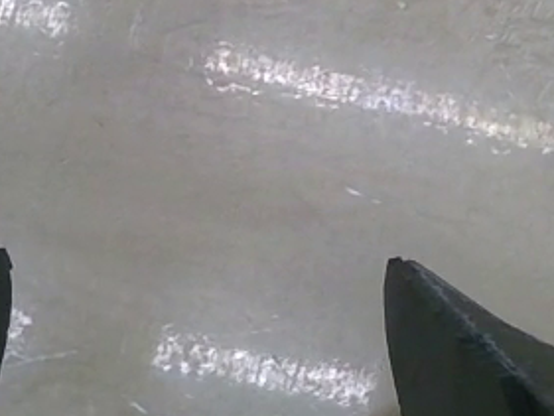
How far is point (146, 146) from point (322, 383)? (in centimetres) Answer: 10.5 cm or so.
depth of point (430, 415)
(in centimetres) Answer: Estimated at 11.9 cm.
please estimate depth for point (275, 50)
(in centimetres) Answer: Approximately 26.6 cm.
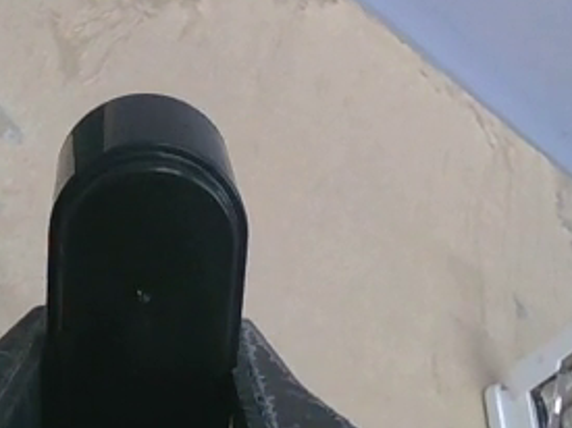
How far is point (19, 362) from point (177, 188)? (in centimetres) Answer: 3.6 cm or so.
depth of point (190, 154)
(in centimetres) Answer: Estimated at 11.0 cm.
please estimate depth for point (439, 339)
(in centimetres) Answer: Approximately 50.7 cm.
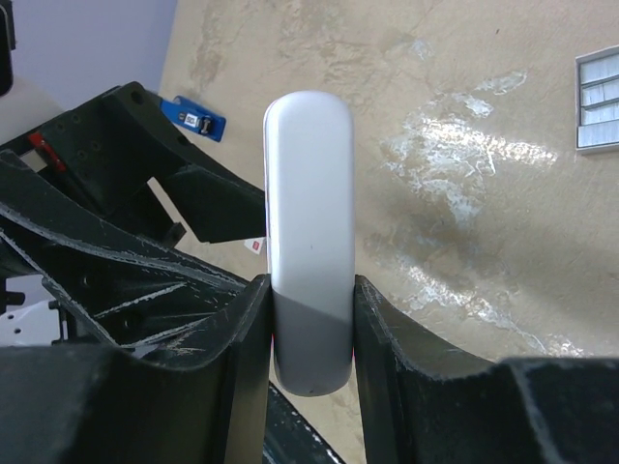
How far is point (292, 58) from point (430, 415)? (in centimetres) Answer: 41.0 cm or so.
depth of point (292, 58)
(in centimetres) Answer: Estimated at 40.1 cm.
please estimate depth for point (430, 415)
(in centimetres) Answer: Approximately 5.5 cm.
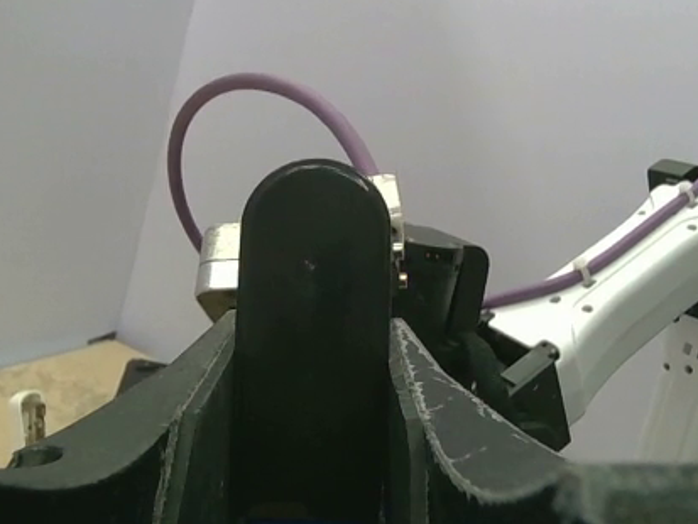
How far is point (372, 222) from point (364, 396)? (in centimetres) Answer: 3.2 cm or so.
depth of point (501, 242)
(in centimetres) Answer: Estimated at 83.2 cm.
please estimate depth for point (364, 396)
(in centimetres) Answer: Approximately 12.2 cm.
